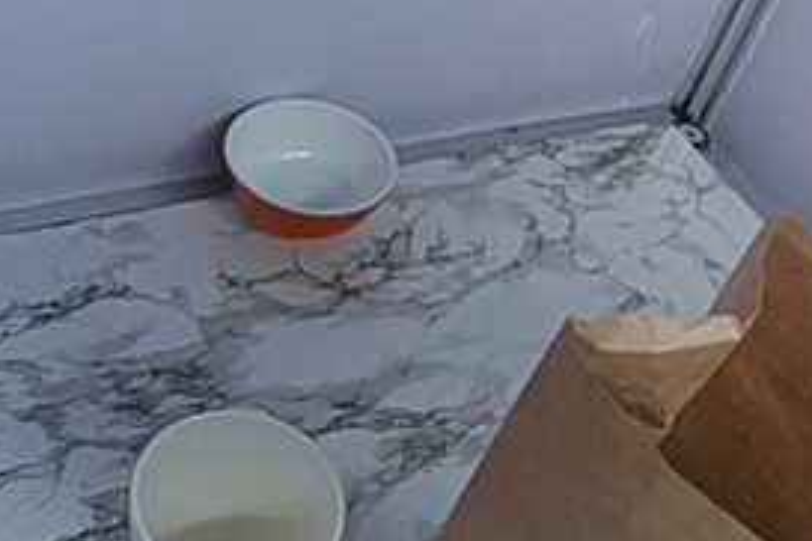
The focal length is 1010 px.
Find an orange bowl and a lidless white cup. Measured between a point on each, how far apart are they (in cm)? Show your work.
Orange bowl: pixel (313, 164), depth ≈ 70.5 cm
Lidless white cup: pixel (236, 500), depth ≈ 43.4 cm
Difference in the image plane ≈ 16.3 cm
Depth difference = 70.5 - 43.4 = 27.1 cm
Straight-line distance = √(difference in the image plane² + depth difference²) = √(16.3² + 27.1²) = 31.6 cm
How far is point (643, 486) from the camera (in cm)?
23.9
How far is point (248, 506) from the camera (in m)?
0.436
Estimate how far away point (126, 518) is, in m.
0.496
